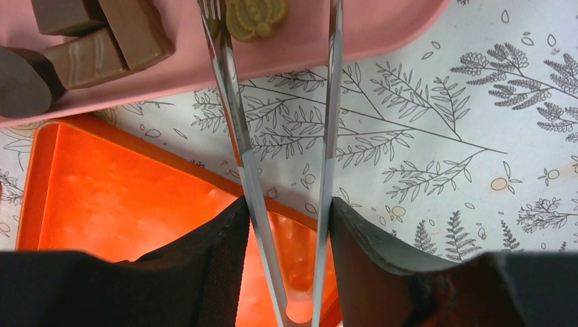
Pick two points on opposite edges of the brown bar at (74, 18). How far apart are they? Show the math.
Physical span ≈ 2.6 cm
Edge pixels: (36, 18), (105, 18)
Span in pixels = 105 - 36 = 69 px
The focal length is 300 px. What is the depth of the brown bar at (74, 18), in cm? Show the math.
Distance from the camera = focal length · physical span / span in pixels = 300 · 2.6 / 69 = 11.3 cm
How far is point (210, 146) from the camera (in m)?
0.161
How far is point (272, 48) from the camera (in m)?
0.135
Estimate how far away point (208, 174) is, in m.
0.163
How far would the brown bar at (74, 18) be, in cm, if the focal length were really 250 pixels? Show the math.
Distance from the camera = focal length · physical span / span in pixels = 250 · 2.6 / 69 = 9.4 cm
